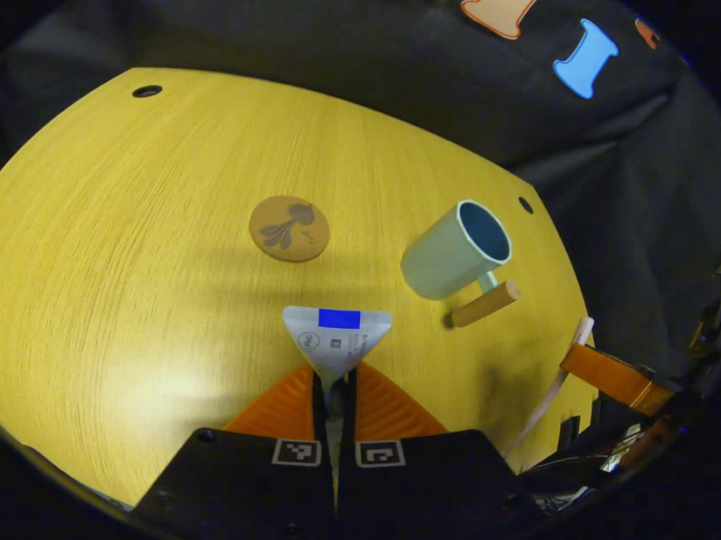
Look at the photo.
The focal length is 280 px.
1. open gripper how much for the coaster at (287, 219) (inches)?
The width of the coaster at (287, 219) is 3.2 inches.
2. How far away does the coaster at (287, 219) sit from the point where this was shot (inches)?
Relative to the camera, the coaster at (287, 219) sits at a depth of 11.1 inches.
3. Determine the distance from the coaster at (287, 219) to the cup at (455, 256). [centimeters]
Straight-line distance, the coaster at (287, 219) to the cup at (455, 256): 16.8 centimeters.
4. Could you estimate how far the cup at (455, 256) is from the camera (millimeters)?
The z-distance from the camera to the cup at (455, 256) is 227 millimeters.
